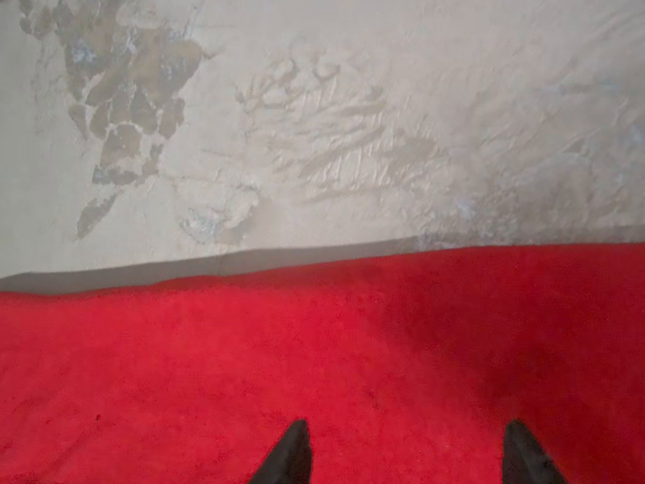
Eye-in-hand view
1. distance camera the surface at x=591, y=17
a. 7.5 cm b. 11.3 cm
b
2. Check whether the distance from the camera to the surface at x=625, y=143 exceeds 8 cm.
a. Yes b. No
a
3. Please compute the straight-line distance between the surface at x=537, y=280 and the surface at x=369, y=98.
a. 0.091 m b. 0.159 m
a
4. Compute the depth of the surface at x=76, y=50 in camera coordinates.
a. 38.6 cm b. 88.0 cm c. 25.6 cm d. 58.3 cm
c
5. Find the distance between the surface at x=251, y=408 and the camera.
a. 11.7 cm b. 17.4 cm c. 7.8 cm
b
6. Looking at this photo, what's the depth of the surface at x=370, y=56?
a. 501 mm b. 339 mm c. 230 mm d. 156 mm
d
